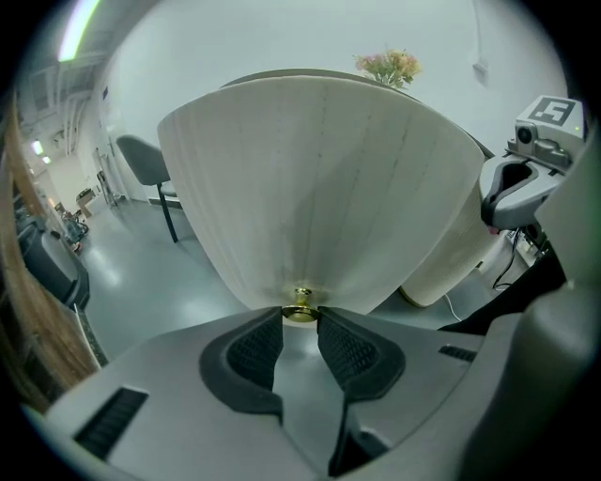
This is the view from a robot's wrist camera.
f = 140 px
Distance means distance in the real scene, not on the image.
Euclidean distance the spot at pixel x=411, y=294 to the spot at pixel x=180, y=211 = 206.0 cm
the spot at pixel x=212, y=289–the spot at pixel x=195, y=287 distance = 11.7 cm
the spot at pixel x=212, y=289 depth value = 70.4 cm
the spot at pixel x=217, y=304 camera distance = 65.2 cm
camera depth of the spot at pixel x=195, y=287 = 69.7 cm
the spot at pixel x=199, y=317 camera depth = 59.3 cm
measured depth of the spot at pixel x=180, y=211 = 124.3 cm
